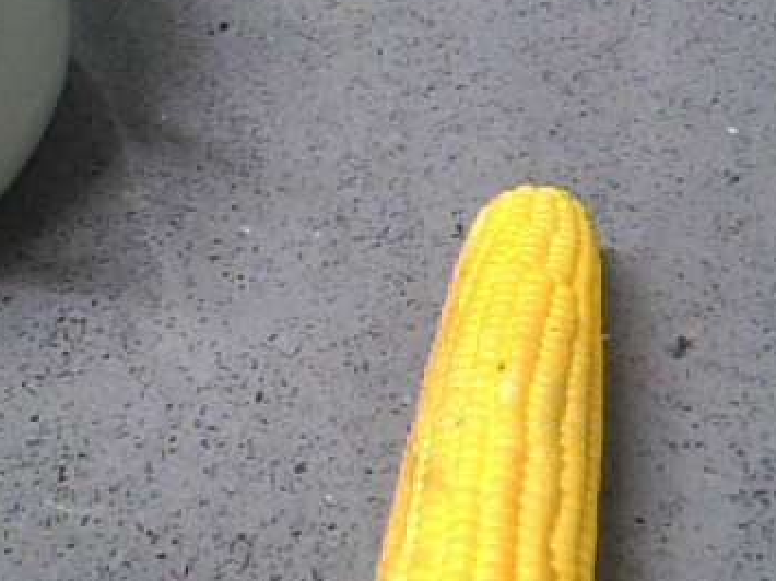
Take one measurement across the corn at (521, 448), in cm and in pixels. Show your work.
Physical span ≈ 4.7 cm
Endpoints: (410, 440), (600, 455)
Span in pixels = √((600 − 410)² + (455 − 440)²) = 191 px
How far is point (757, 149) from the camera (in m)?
0.38
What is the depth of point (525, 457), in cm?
25.3
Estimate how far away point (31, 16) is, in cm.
35.2
